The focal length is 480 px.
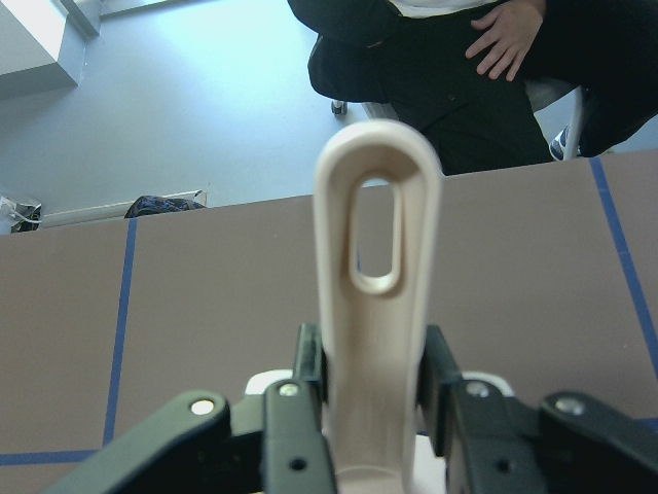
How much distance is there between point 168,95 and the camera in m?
1.717

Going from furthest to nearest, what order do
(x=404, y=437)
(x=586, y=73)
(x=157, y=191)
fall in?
(x=157, y=191) > (x=586, y=73) > (x=404, y=437)

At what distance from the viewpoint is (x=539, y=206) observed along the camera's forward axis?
1.424 feet

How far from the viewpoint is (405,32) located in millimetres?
801

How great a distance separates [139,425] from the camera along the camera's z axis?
9.4cm

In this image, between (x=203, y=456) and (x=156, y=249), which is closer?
(x=203, y=456)

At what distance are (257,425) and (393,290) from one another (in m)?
0.053

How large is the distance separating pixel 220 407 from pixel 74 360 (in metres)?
0.423

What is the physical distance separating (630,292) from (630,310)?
15 millimetres

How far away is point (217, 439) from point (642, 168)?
466mm

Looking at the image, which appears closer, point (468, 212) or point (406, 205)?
point (406, 205)

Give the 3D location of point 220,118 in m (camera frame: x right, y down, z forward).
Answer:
(-0.386, -0.433, 1.625)

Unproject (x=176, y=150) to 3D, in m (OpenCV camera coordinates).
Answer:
(-0.529, -0.319, 1.601)

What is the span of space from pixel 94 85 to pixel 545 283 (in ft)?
6.201

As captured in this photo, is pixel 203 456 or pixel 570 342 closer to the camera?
pixel 203 456

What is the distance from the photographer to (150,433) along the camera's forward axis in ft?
0.302

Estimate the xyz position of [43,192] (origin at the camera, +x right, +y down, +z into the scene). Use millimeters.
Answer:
(-994, -181, 1628)

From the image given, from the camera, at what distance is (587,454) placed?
3.79 inches

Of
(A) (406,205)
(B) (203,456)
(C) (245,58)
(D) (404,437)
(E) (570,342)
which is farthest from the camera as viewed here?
(C) (245,58)

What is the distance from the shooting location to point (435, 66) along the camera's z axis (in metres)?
0.784

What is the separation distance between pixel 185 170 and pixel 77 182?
39.4cm

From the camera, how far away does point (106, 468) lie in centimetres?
8.3

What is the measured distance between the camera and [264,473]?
3.20 inches
